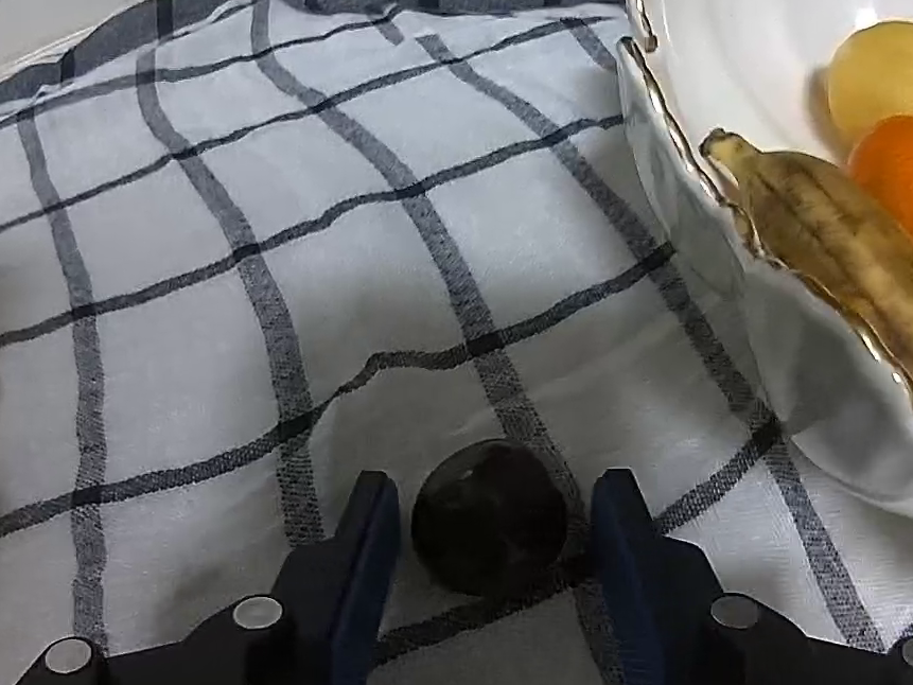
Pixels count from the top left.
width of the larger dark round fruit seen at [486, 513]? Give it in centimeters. 2.8 cm
